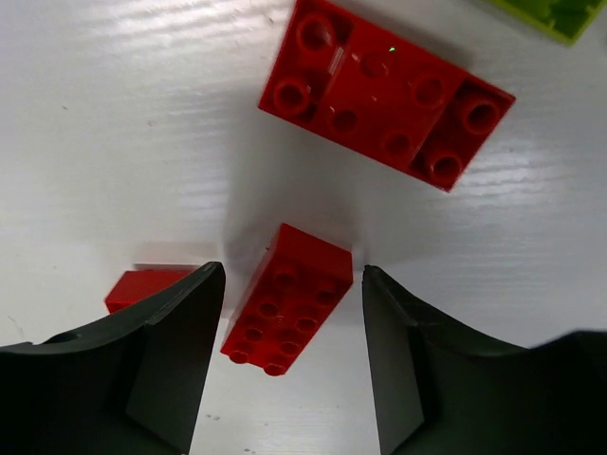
Camera-wise, the small red brick at (x=290, y=305) or the point at (x=517, y=65), which is closer? Answer: The point at (x=517, y=65).
hey which is further back, the point at (x=61, y=350) or the point at (x=446, y=241) Answer: The point at (x=446, y=241).
Camera-to-point at (x=522, y=263) range? Answer: ~14.9 cm.
